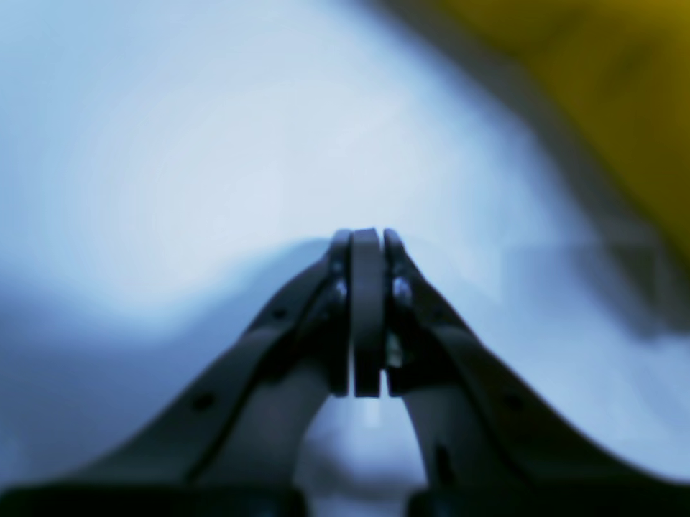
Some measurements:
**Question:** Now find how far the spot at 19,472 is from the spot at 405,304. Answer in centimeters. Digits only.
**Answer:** 14.1

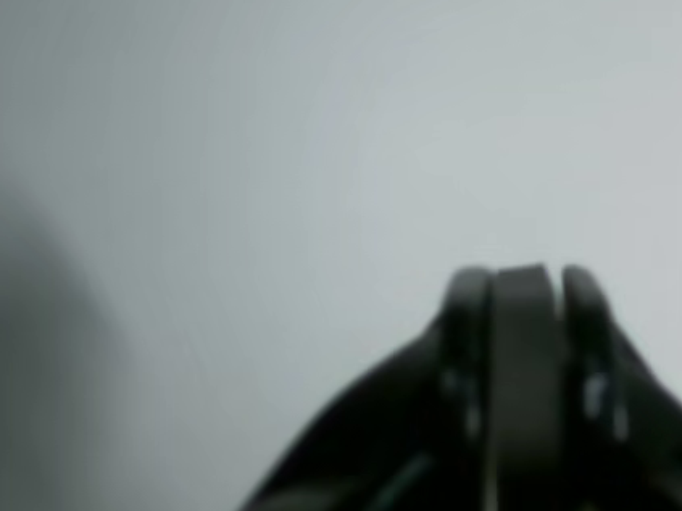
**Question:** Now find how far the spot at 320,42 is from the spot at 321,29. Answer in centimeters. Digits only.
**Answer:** 0.4

